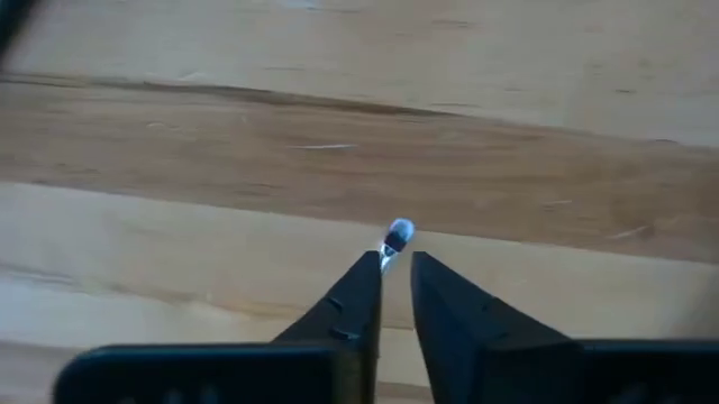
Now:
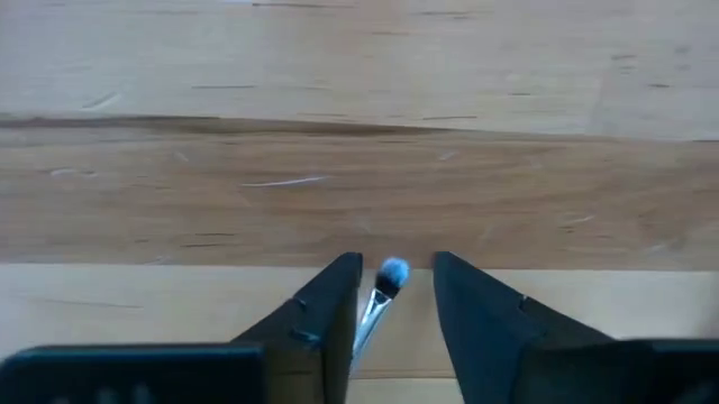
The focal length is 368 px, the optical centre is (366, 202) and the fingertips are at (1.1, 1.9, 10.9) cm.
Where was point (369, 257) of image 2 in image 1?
[381, 216]
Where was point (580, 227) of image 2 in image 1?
[560, 207]
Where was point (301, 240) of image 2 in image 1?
[327, 196]
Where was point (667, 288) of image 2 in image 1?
[641, 273]
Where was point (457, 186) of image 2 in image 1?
[457, 162]
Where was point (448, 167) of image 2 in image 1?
[451, 146]
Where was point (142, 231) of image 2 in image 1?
[207, 177]
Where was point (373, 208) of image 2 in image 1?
[387, 174]
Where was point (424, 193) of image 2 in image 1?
[429, 165]
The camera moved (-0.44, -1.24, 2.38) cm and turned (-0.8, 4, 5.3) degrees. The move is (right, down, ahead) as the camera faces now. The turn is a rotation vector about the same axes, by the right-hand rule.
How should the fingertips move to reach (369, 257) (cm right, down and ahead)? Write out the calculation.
In image 1: (381, 216)
Lens distortion: small
With the camera's turn undone = (381, 216) rotated by (0.8, -4, -5.3) degrees = (356, 211)
Shift in y = 211 - 257 = -46 px
Pixels from centre = 211 - 202 = 9 px
Depth = (focal length × move down - pixels from centre × move ahead) / shift = (368 × (-1.24) - 9 × 2.38) / (-46) = (-456.32 - 21.42) / (-46) = -477.74 / (-46) = 10.4 cm
Right of the camera = (x - centre x) × depth / focal length = (369 - 366) × 10.4 / 368 = 0.1 cm
Down from the camera = (y - centre y) × depth / focal length = (257 - 202) × 10.4 / 368 = 1.6 cm
Offset = (right, down, depth) - fingertips = (0.1, 1.6, 10.4) - (1.1, 1.9, 10.9) = (-1.0, -0.3, -0.5) cm
Between the fingers? yes
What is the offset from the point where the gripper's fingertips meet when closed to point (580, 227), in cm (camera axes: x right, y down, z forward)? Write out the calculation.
In image 1: (560, 207)
Lens distortion: small
With the camera's turn undone = (560, 207) rotated by (0.8, -4, -5.3) degrees = (528, 186)
Shift in x = 528 - 580 = -52 px
Pixels from centre = 528 - 366 = 162 px
Depth = (focal length × move right - pixels from centre × move ahead) / shift = (368 × (-0.44) - 162 × 2.38) / (-52) = (-161.92 - 385.56) / (-52) = -547.48 / (-52) = 10.5 cm
Right of the camera = (x - centre x) × depth / focal length = (580 - 366) × 10.5 / 368 = 6.1 cm
Down from the camera = (y - centre y) × depth / focal length = (227 - 202) × 10.5 / 368 = 0.7 cm
Offset = (right, down, depth) - fingertips = (6.1, 0.7, 10.5) - (1.1, 1.9, 10.9) = (5.0, -1.2, -0.4) cm
Between the fingers? no
